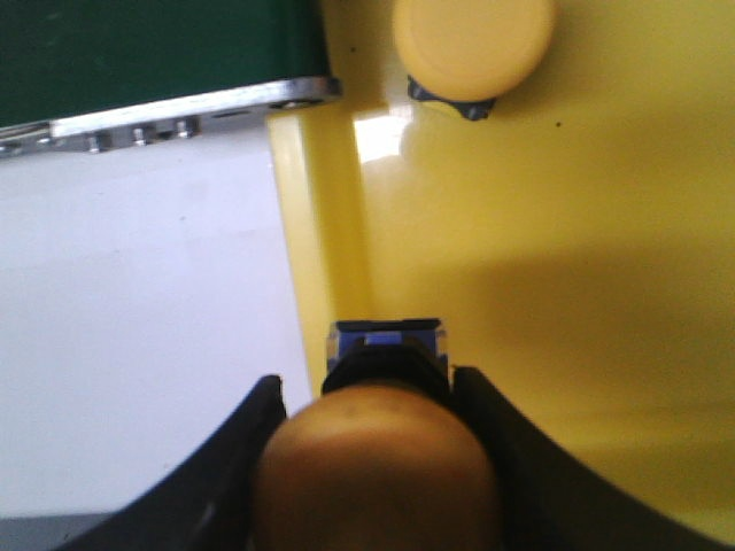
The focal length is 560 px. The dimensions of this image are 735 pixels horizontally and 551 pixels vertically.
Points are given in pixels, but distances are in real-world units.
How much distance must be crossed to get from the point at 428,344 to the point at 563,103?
12.8 cm

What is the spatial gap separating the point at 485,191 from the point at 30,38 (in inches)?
6.12

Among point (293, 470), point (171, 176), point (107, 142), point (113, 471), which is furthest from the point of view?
point (113, 471)

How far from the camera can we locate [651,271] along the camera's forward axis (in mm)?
215

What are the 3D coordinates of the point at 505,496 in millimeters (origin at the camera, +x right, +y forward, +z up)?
(20, 80, -33)

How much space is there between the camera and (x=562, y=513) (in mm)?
66

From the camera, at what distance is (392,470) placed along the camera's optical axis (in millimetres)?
77

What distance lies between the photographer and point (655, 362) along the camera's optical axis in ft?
0.726

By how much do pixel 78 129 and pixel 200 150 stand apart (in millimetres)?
73

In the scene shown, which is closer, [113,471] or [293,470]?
[293,470]

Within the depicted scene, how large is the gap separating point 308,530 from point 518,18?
11.9 cm

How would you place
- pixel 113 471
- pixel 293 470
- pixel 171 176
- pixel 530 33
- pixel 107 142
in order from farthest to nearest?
1. pixel 113 471
2. pixel 171 176
3. pixel 107 142
4. pixel 530 33
5. pixel 293 470

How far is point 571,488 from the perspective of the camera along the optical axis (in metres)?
0.072

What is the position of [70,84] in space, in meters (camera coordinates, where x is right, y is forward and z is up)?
(-0.082, 0.160, 0.050)

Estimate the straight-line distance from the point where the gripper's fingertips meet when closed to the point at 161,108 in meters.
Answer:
0.104

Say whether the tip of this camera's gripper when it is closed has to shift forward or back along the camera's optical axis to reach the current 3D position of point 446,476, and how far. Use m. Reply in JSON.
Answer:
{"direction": "back", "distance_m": 0.038}

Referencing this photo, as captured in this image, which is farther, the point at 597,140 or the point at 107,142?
the point at 597,140

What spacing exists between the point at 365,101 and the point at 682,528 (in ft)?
0.601

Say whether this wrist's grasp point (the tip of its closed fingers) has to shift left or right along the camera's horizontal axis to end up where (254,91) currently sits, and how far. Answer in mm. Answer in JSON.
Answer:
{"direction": "left", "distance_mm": 33}

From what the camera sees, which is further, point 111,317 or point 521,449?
point 111,317

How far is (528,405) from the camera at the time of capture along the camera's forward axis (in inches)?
9.10

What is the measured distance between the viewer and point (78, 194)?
24.3 cm

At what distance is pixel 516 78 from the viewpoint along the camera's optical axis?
0.456ft

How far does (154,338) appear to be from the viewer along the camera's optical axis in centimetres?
25.0

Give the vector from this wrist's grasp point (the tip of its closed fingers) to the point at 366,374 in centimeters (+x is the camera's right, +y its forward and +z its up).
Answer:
(-0.2, -1.4, 1.2)

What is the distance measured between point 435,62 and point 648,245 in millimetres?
123

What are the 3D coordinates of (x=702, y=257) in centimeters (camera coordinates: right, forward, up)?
(12.5, 21.1, 0.2)
